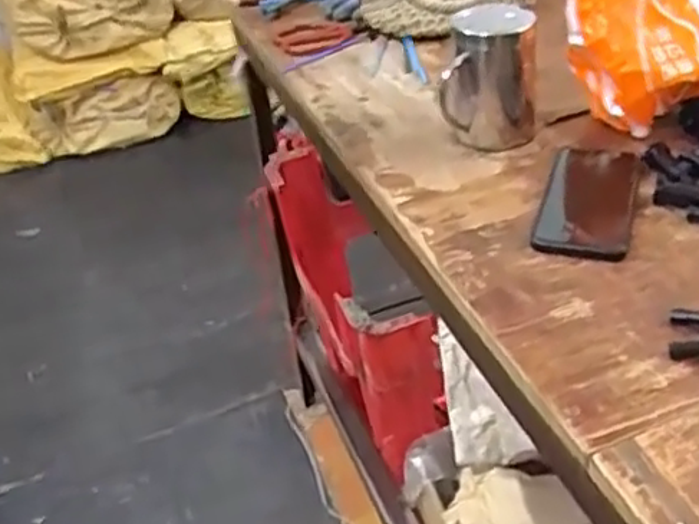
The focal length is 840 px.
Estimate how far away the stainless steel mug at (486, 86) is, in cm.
79.3
